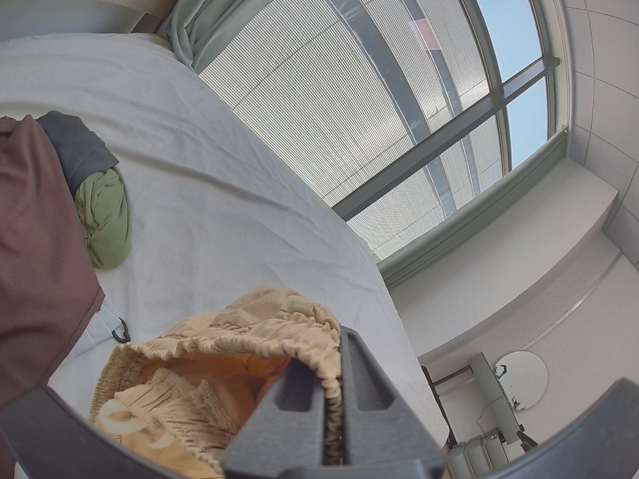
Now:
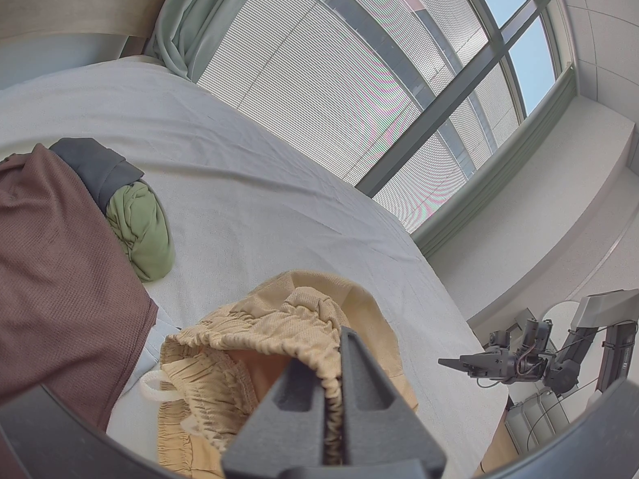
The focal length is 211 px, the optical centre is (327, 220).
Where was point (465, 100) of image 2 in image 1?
[457, 143]
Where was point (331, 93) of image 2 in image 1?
[327, 113]
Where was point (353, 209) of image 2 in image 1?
[323, 230]
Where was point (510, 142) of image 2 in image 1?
[491, 191]
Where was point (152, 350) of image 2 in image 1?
[92, 334]
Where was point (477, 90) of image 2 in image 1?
[471, 136]
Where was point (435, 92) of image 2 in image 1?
[431, 129]
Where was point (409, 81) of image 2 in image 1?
[409, 114]
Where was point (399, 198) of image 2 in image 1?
[373, 227]
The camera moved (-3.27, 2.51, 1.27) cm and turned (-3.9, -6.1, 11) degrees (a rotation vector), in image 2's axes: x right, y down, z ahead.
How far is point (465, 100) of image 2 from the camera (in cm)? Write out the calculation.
Same point in image 1: (457, 143)
Lens distortion: too large to triangulate
Estimated depth: about 125.2 cm
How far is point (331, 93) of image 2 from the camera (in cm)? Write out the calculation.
Same point in image 1: (327, 113)
Lens distortion: too large to triangulate
Estimated depth: about 111.0 cm
